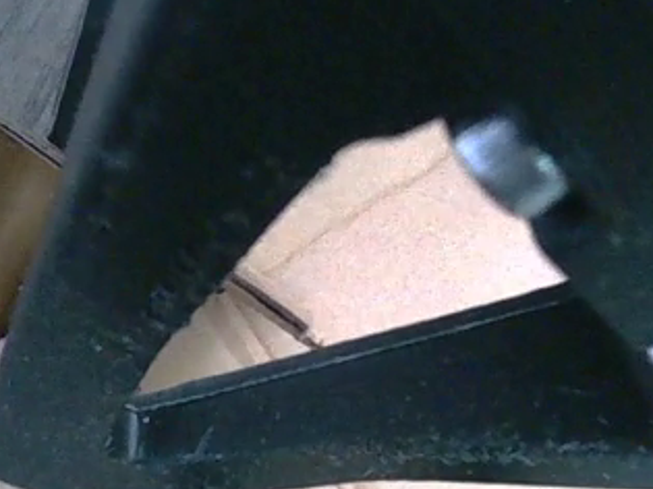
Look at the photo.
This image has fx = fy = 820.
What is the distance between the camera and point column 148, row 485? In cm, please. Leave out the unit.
7.9
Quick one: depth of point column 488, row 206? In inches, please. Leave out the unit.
7.8
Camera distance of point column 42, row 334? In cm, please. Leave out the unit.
6.1
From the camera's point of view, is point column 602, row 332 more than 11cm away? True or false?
False
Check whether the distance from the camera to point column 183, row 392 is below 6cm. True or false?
False
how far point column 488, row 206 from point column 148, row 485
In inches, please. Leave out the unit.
5.3
